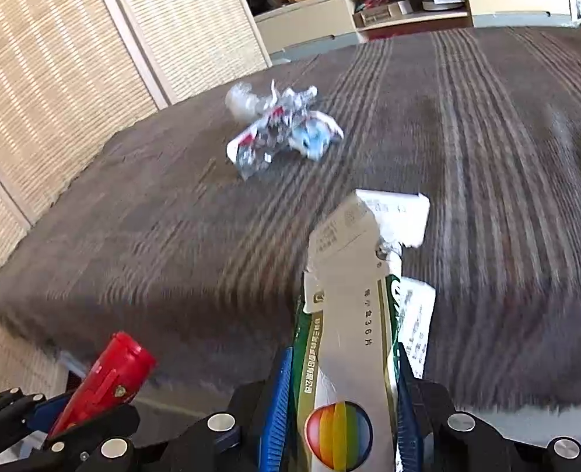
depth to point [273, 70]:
58.1 cm
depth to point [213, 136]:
40.6 cm
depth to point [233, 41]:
102.3 cm
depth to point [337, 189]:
22.3 cm
